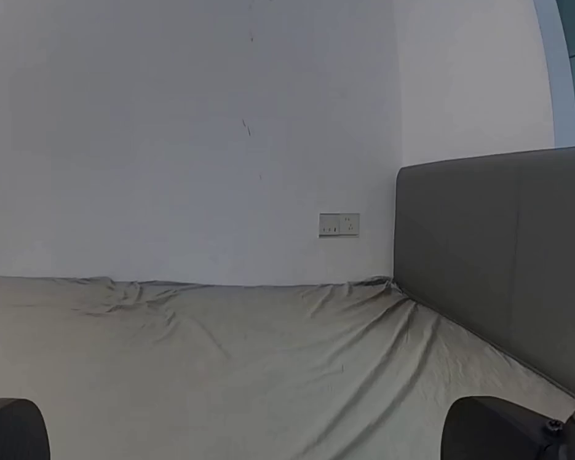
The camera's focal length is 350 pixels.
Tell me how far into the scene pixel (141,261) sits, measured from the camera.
That's 4.5 feet.
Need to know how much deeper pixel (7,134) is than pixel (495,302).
Something like 1.3 feet.
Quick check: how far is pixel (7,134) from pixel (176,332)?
That's roughly 4.1 feet.
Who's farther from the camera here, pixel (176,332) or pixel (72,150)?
Probably pixel (72,150).
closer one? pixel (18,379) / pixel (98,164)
Should be pixel (18,379).
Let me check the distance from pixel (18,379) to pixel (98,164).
Around 3.3 feet.
